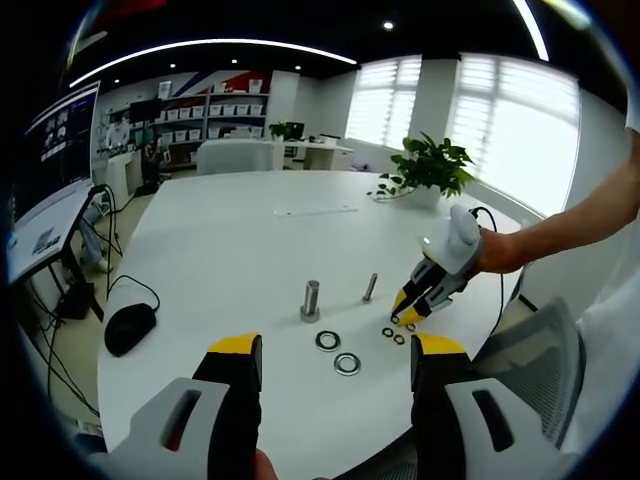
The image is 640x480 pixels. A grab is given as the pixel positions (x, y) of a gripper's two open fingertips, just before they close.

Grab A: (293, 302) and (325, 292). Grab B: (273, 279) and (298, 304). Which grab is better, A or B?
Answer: A

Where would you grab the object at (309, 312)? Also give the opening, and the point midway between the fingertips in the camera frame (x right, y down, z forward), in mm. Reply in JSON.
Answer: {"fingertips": [[299, 290], [324, 309]], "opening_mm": 51, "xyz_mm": [-29, 80, 300]}

